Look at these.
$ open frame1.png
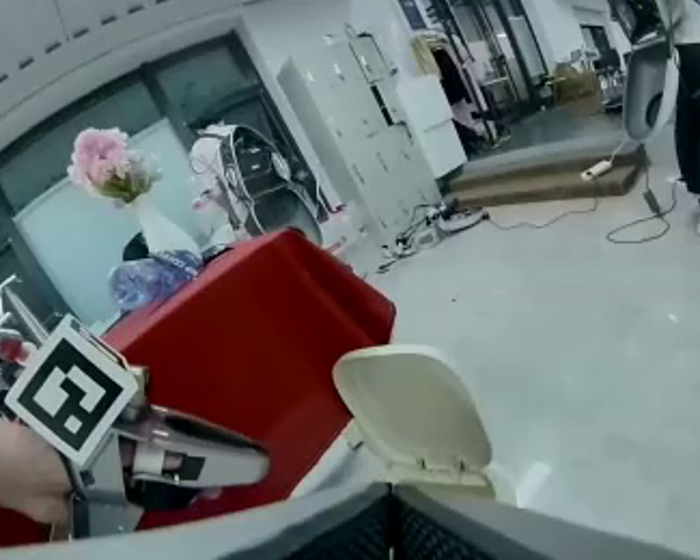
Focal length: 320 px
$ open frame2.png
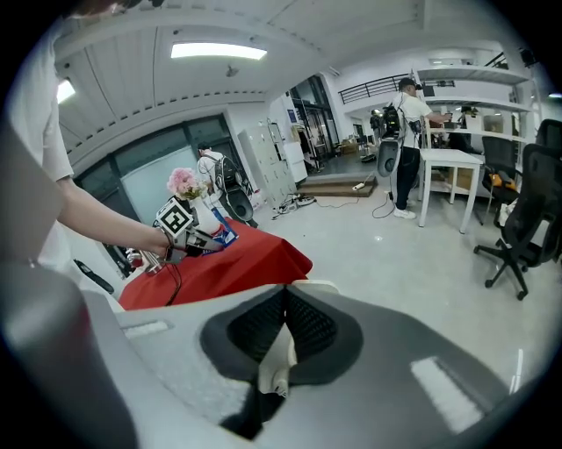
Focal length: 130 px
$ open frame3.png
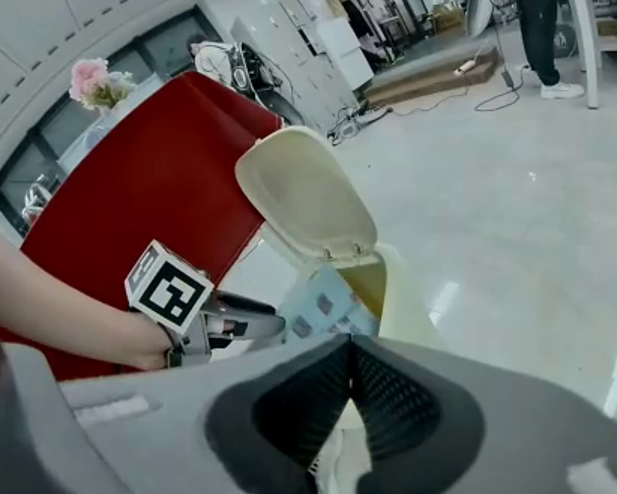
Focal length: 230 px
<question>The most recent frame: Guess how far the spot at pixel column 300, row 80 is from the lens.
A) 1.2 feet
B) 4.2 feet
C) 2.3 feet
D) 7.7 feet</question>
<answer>D</answer>
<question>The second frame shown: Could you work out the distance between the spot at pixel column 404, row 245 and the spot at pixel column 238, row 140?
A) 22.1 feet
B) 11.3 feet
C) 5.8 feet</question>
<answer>B</answer>
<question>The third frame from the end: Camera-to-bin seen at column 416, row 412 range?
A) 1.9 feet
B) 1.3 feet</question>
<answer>B</answer>
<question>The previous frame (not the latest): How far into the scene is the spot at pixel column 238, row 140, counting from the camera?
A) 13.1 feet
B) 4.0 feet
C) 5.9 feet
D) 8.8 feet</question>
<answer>D</answer>
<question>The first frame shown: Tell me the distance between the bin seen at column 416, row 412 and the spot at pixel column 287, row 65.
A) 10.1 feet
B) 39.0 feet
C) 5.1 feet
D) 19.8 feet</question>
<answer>A</answer>
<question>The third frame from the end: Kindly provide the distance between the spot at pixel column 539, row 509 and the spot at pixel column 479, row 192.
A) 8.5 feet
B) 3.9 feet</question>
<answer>A</answer>
